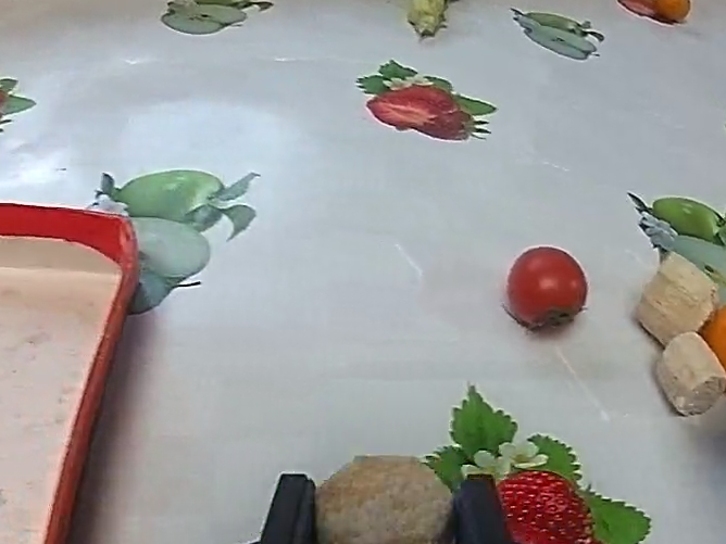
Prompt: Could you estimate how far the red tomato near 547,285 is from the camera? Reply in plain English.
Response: About 10 inches from the camera.

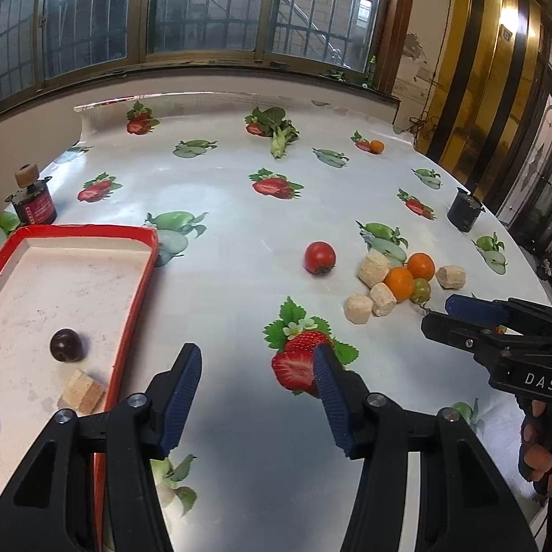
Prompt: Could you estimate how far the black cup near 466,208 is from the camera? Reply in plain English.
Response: About 14 inches from the camera.

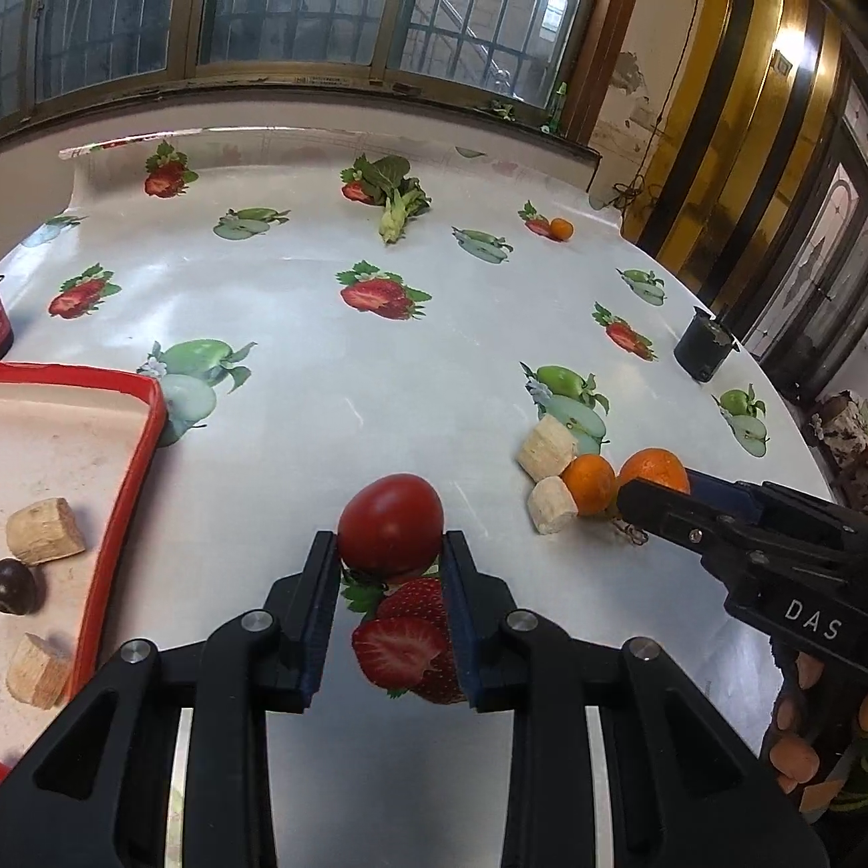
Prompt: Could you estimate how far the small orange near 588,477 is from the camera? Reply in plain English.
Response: About 8 inches from the camera.

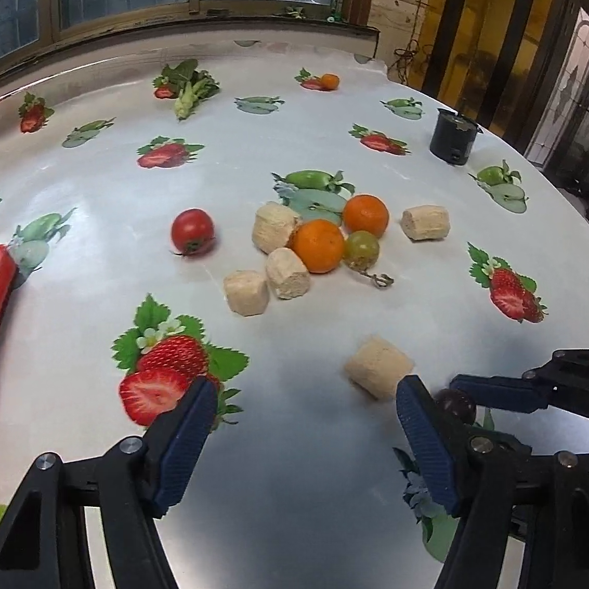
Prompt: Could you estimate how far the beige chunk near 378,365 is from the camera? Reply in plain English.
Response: About 6 inches from the camera.

